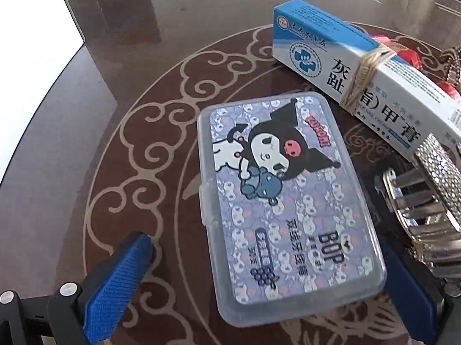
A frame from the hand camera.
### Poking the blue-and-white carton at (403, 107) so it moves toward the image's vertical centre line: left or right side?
right

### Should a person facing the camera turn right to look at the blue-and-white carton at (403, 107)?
no

